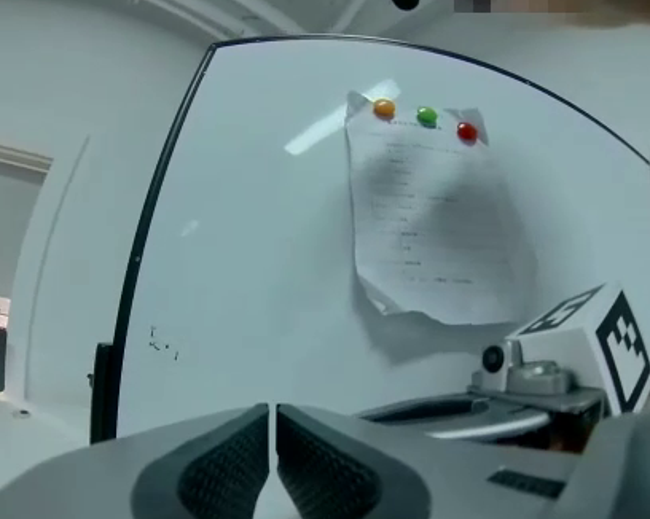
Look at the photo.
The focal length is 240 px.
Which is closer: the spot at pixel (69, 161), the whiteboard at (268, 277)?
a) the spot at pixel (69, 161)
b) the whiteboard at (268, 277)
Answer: b
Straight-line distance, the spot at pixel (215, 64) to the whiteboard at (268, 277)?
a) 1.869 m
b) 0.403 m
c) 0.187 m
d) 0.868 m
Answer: b
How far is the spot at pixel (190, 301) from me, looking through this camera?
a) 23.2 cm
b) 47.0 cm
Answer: a
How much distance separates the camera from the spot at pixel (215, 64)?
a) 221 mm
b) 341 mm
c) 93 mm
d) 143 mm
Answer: b
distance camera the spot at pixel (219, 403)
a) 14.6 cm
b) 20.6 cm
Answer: b
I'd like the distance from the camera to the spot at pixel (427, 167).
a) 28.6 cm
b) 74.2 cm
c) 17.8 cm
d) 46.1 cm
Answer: a
